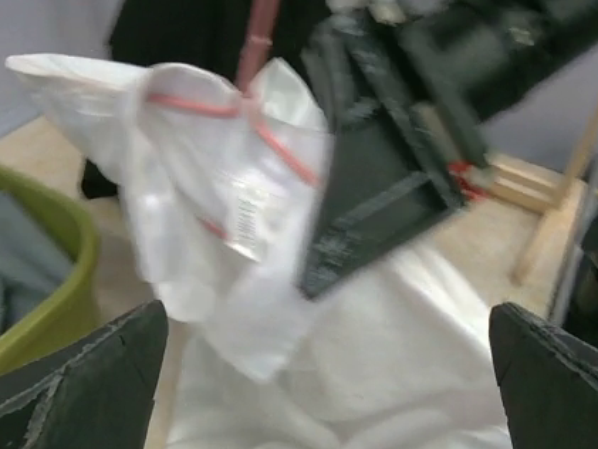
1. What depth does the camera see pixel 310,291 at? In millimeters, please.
Approx. 258 mm.
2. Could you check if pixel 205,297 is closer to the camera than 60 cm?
Yes.
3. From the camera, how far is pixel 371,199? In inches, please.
Approx. 9.9 in.
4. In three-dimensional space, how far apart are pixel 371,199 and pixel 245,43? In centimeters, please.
Approx. 29.7 cm.
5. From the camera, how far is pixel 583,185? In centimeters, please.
Approx. 71.5 cm.
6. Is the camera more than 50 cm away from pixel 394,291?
No.
